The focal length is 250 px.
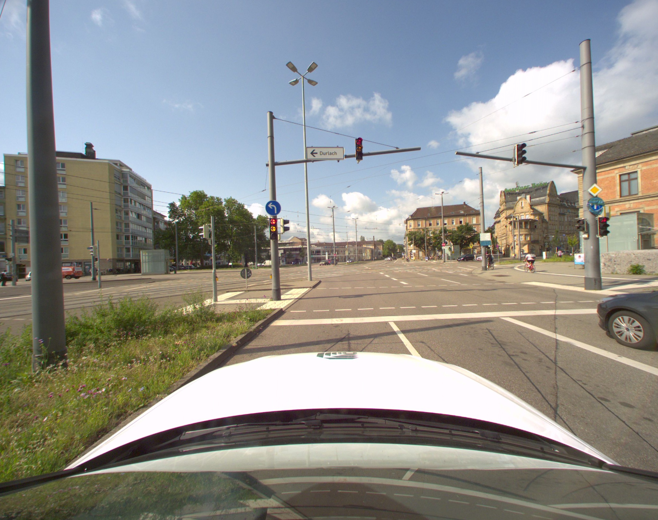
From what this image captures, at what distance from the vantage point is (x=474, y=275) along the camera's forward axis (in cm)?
2070

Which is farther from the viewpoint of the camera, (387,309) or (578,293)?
(578,293)

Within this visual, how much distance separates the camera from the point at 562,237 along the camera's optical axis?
1845 inches

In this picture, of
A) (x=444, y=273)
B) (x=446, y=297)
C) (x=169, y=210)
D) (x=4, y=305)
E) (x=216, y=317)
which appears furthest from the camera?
(x=169, y=210)

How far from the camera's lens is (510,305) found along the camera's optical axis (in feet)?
25.6

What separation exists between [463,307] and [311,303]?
502 centimetres

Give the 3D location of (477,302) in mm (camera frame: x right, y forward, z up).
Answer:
(4895, 8374, -1483)

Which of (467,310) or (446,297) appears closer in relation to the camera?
(467,310)

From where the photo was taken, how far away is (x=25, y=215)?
46092 millimetres

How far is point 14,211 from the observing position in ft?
149

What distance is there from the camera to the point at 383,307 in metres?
7.87

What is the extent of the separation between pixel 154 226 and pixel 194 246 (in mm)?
13651

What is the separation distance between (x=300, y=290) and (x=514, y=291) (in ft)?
32.1

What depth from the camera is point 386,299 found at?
930 centimetres

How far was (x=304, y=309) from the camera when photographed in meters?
7.71

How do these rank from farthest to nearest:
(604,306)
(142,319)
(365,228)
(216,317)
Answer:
(365,228) > (216,317) > (142,319) > (604,306)

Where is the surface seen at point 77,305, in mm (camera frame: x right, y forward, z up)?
(-10713, 10286, -1952)

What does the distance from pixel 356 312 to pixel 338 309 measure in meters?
0.70

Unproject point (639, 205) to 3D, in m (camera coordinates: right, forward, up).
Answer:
(31.27, 25.20, 5.38)

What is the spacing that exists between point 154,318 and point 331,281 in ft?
42.6

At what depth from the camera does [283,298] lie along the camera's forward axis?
10049mm

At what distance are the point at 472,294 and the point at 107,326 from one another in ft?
37.9
